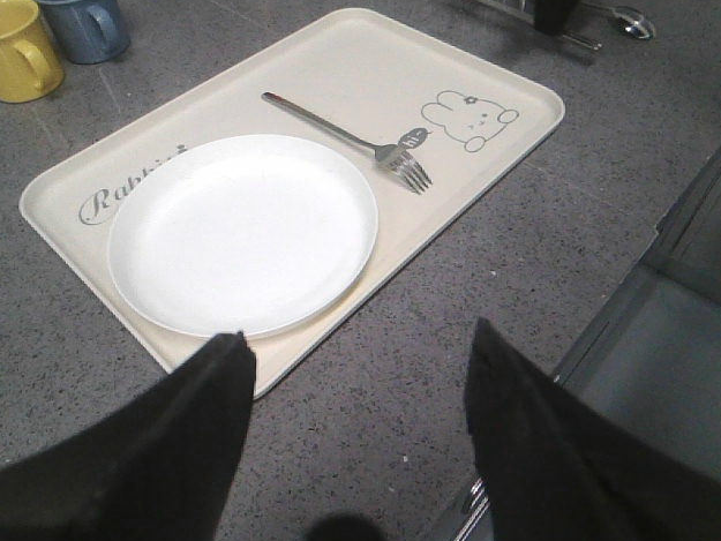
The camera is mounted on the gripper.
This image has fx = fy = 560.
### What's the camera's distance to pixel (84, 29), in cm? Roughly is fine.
52 centimeters.

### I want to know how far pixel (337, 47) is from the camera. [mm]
549 millimeters.

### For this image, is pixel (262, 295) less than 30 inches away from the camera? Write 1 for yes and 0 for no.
1

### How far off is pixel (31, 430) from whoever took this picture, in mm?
328 millimeters.

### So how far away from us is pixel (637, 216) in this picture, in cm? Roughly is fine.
40 centimeters.

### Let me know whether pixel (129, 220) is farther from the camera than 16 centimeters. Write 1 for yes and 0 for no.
1

